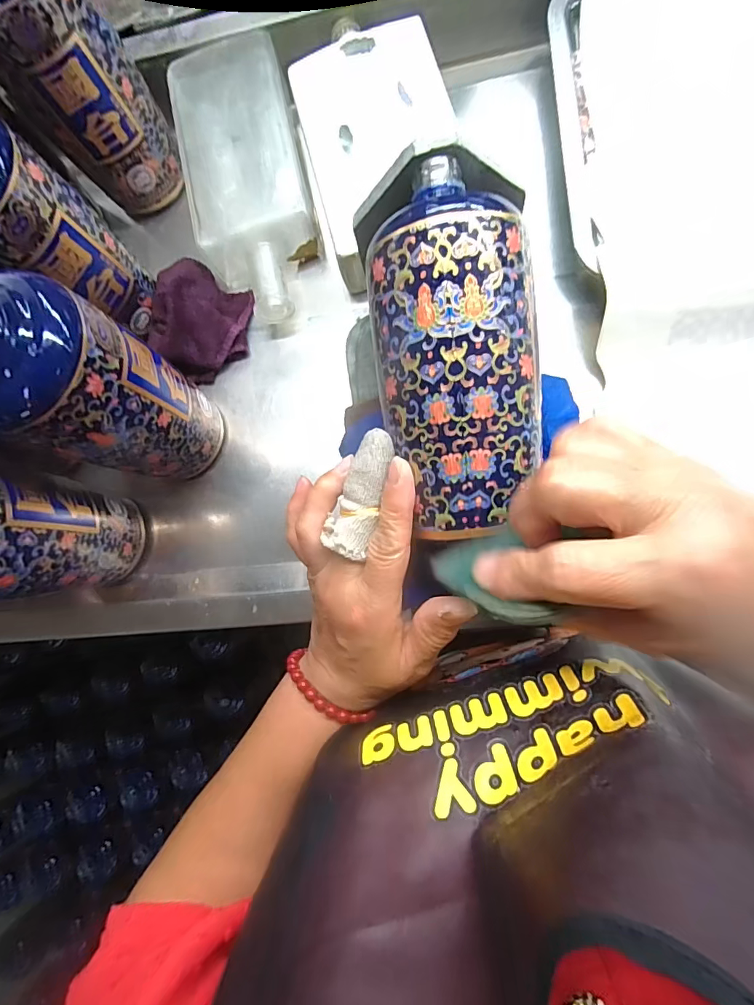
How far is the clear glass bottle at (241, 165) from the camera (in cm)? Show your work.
Edges: (213, 45), (278, 335)
True span ≈ 23.9 cm
Span in the image = √((278 − 213)² + (335 − 45)²) = 297 px
Focal length ≈ 450 px
Depth = focal length × true span / span in the image = 450 × 23.9 / 297 = 36.2 cm
